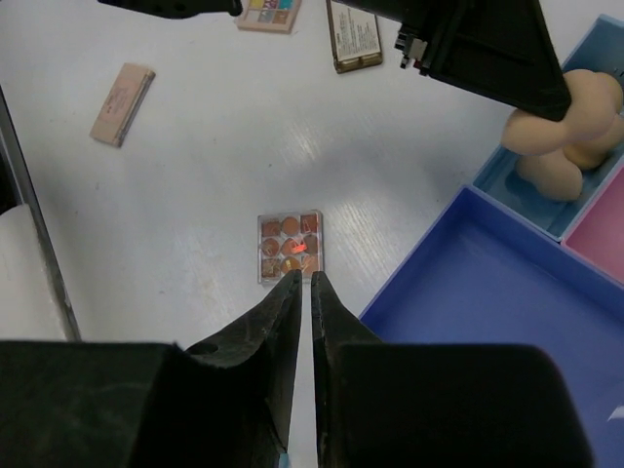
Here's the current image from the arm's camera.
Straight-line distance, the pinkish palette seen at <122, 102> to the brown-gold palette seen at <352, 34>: 11 in.
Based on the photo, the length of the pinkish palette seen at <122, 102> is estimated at 4 in.
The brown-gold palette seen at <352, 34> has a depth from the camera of 16 in.
